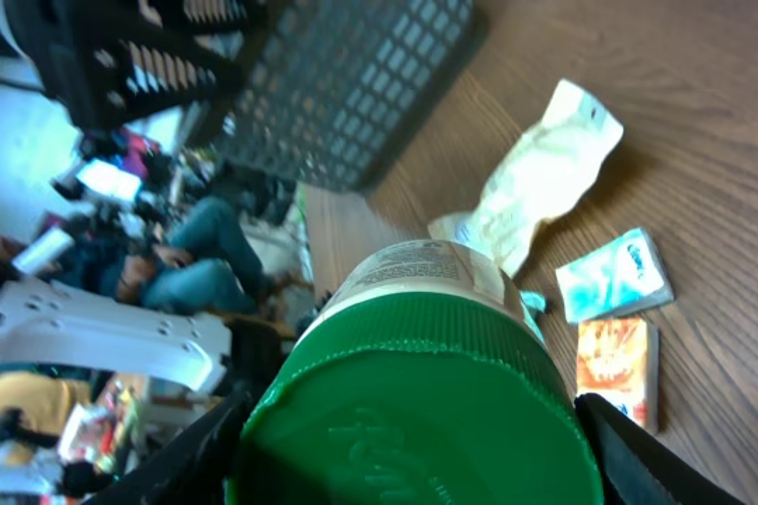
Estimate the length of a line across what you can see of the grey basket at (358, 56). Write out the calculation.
Real size: about 24.0 cm
Edges: (266, 43), (425, 114)
Apparent size = sqrt((425 - 266)^2 + (114 - 43)^2) = 174 px
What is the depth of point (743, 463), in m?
0.26
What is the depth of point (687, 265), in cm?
32.3
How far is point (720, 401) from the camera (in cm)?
27.8
